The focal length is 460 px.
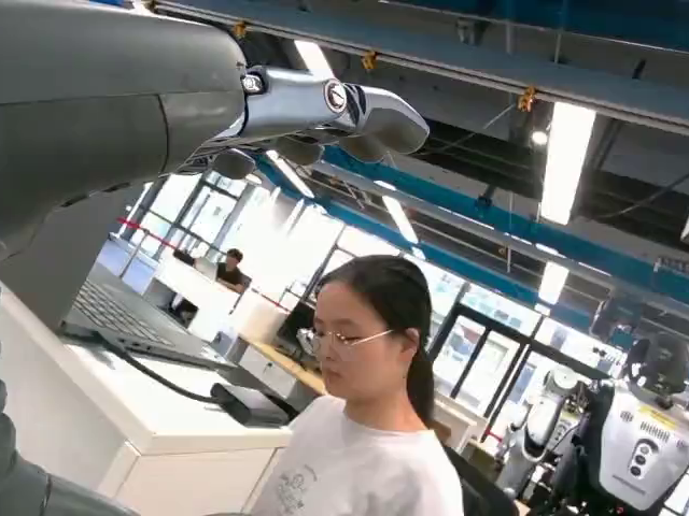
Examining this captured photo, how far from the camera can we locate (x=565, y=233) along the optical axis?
3222 millimetres

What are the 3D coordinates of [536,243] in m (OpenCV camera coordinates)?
(1.301, -0.099, 3.233)

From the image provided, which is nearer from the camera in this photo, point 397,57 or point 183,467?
point 183,467

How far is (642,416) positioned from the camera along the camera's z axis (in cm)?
144.7

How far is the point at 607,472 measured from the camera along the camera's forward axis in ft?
4.654

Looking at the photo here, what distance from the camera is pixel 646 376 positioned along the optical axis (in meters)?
1.556

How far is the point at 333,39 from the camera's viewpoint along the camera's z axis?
7.713 feet

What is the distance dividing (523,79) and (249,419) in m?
2.006

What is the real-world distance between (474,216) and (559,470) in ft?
7.037

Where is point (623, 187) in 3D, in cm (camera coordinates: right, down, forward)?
(152.2, -38.6, 261.9)

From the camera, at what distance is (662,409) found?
4.815 ft

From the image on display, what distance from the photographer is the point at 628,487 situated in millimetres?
1399

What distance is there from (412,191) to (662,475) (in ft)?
8.452

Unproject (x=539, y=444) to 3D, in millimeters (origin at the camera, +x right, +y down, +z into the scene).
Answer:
(635, 611, 1541)

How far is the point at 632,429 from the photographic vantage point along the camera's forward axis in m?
1.436

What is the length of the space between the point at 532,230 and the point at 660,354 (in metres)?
1.783

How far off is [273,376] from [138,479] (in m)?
2.121

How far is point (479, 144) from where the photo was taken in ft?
9.702

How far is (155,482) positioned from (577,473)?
1.576 m
